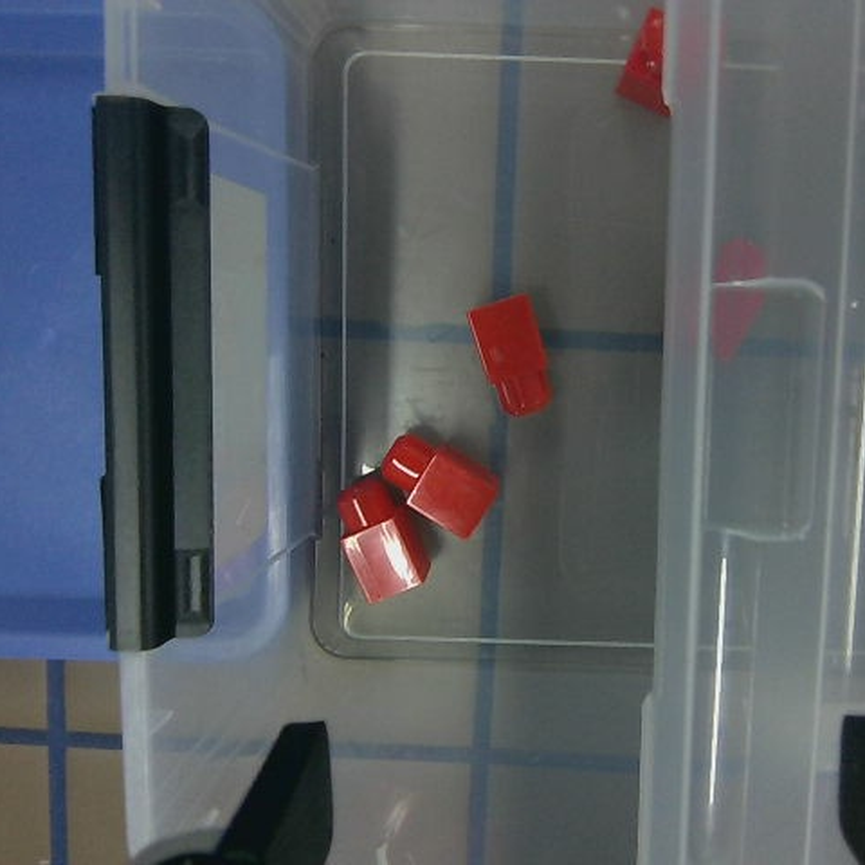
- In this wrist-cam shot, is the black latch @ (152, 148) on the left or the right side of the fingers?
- Left
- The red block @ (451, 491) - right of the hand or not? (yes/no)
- No
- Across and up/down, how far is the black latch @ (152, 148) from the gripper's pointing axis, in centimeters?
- 12.7 cm left, then 13.5 cm up
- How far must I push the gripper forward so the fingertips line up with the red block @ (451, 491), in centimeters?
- 25.2 cm
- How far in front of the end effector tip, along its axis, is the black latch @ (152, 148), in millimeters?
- 117 mm
